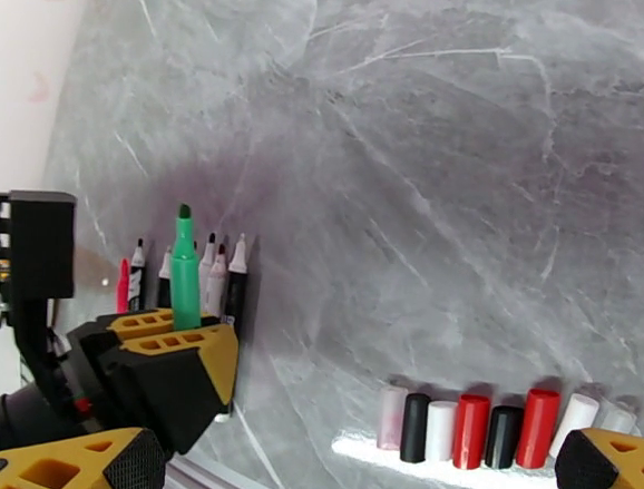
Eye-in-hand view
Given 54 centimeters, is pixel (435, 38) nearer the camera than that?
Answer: yes
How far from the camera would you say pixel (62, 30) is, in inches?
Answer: 27.6
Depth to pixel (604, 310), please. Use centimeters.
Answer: 19.2
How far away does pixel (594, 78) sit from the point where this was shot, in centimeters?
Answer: 20.2
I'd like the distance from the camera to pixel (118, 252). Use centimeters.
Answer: 46.0
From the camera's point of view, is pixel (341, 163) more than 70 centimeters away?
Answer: no
